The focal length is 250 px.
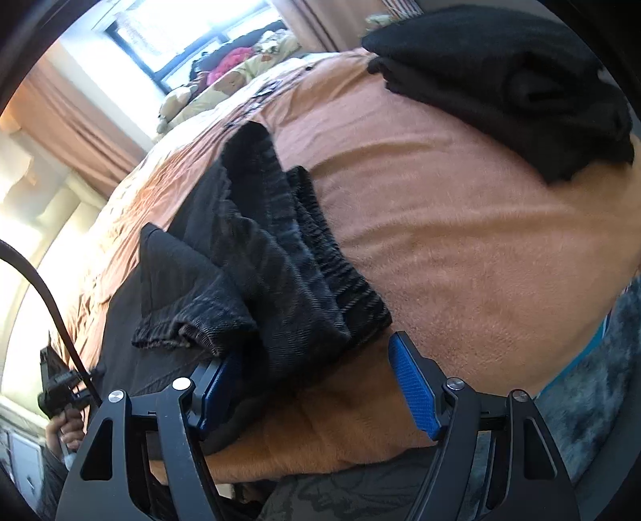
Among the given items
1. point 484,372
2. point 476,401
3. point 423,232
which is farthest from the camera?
point 423,232

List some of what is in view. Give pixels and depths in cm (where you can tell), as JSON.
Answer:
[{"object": "blanket", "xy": [480, 240]}, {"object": "bunched pants", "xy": [272, 249], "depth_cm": 13.2}]

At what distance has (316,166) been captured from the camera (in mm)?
257

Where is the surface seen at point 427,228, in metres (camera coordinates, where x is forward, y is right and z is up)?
(0.155, 0.072, 0.026)

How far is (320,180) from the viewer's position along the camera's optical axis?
24.5 centimetres

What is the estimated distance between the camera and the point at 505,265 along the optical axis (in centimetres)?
11.9

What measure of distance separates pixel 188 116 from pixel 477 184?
177.9cm

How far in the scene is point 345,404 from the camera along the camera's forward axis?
0.431ft

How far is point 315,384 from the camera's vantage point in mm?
143

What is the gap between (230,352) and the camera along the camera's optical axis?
0.326 feet

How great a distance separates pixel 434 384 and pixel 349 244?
123 mm

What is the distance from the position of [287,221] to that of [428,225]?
9.1 centimetres

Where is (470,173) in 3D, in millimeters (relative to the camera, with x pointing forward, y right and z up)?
(160, 117, 73)

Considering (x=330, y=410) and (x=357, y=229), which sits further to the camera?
(x=357, y=229)

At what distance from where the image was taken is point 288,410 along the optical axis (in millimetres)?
142

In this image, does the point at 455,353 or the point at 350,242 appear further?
the point at 350,242

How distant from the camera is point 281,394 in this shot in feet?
0.48

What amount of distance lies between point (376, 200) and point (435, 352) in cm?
12.4
